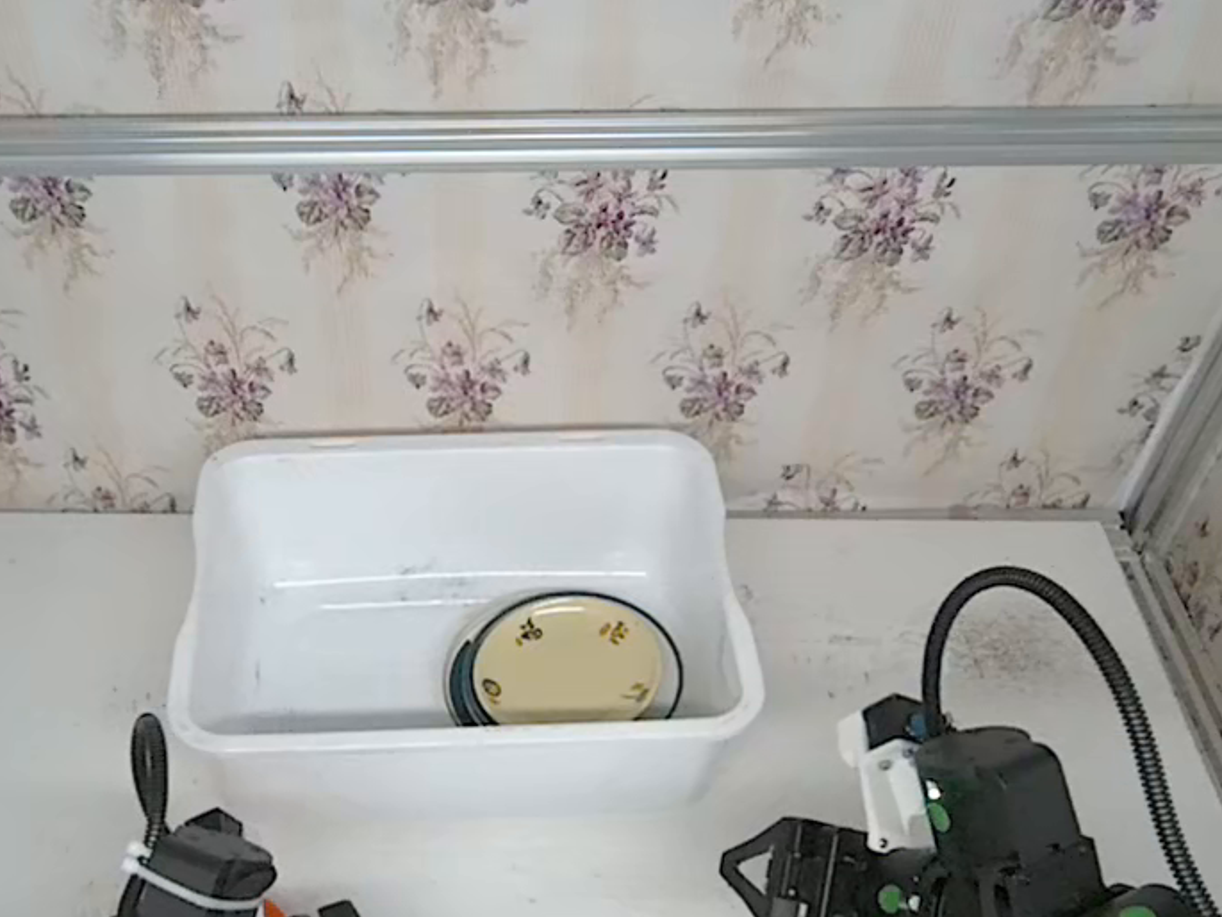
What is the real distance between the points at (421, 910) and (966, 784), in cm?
46.8
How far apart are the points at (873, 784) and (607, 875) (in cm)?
29.2
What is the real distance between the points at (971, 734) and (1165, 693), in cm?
56.0
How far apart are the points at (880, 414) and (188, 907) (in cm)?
83.7
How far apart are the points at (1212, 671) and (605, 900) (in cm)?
63.4
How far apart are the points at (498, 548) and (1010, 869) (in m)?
0.657
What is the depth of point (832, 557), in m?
1.230
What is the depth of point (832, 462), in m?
1.257
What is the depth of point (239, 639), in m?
1.133
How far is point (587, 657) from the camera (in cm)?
105.8
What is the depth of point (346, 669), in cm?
110.6
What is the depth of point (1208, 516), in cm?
121.8
